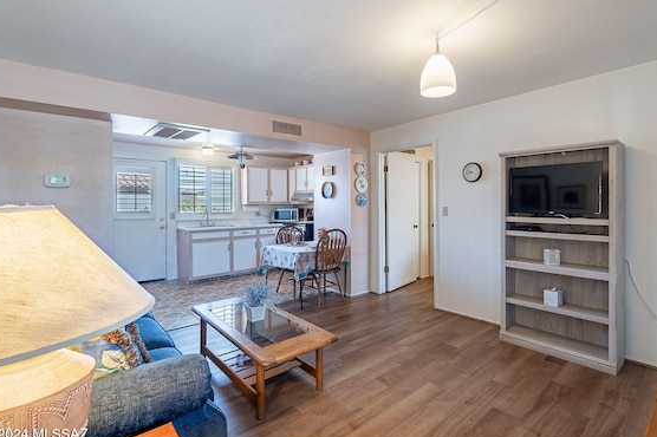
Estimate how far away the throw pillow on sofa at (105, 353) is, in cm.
146.5
